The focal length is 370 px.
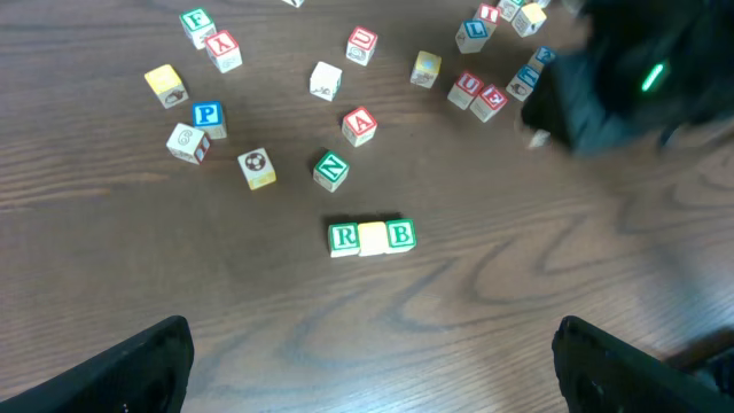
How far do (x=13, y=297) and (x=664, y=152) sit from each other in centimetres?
81.1

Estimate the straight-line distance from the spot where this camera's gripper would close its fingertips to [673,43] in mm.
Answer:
199

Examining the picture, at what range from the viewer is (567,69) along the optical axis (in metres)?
0.224

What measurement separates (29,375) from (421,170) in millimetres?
439

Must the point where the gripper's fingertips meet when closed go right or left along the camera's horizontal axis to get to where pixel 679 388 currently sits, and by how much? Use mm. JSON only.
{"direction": "right", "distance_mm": 52}

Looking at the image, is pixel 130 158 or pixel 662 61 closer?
pixel 662 61

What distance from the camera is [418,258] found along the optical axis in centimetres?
42.9

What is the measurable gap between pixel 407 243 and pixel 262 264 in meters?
0.157

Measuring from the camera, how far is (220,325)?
37.1cm

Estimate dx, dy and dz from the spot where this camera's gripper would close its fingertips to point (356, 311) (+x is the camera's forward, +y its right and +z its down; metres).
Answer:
(0.304, -0.014, 0.078)

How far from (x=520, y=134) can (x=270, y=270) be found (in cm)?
36.8

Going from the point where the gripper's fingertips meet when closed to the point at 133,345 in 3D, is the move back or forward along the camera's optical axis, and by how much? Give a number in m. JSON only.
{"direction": "back", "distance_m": 0.018}

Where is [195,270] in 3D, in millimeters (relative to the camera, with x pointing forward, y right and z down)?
(382, -179, 65)

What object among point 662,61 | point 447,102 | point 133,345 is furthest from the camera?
point 447,102

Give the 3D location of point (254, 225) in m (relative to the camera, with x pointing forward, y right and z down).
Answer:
(0.407, -0.126, 0.020)

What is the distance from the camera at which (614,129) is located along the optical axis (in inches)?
8.86

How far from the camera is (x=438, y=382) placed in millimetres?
392

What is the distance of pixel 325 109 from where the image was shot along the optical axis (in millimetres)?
464

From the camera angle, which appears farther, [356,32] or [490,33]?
[490,33]

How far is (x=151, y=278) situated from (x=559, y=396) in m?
0.452

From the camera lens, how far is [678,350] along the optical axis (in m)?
0.449

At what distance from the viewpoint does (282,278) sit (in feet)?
1.298

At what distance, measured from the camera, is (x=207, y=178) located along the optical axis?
0.412 metres

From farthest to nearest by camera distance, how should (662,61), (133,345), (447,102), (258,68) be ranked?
(447,102) → (258,68) → (662,61) → (133,345)

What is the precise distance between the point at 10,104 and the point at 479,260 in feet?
1.795

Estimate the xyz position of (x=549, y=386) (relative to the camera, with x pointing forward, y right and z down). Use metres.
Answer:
(0.410, 0.200, 0.199)

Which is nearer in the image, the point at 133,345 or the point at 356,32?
the point at 133,345
